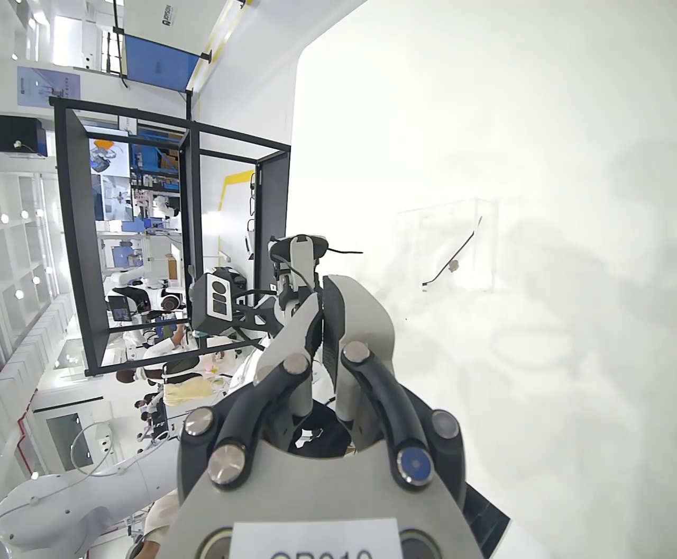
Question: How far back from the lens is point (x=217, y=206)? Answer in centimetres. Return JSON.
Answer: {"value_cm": 356.1}

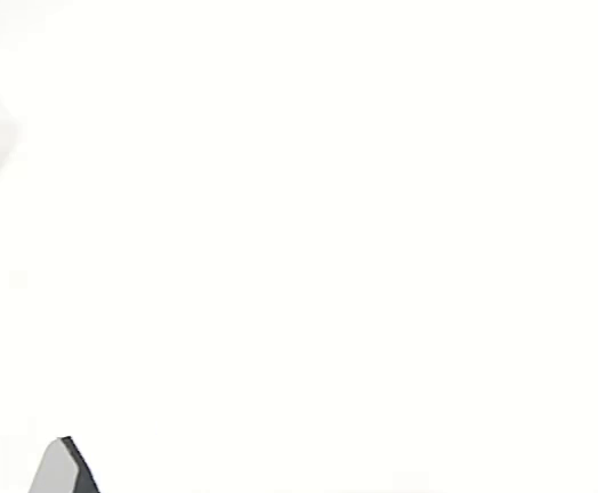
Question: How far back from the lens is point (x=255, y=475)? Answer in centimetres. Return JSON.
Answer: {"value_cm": 19.7}

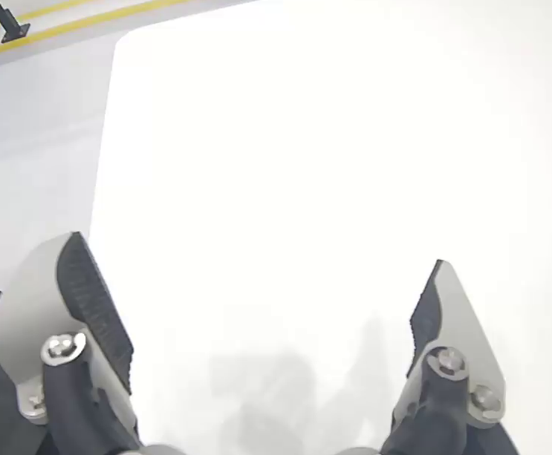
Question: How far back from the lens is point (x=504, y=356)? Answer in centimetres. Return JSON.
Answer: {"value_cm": 17.2}

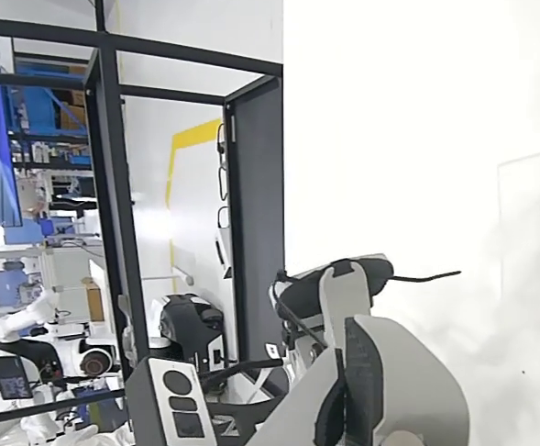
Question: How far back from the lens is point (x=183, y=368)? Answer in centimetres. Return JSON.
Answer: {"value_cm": 26.4}

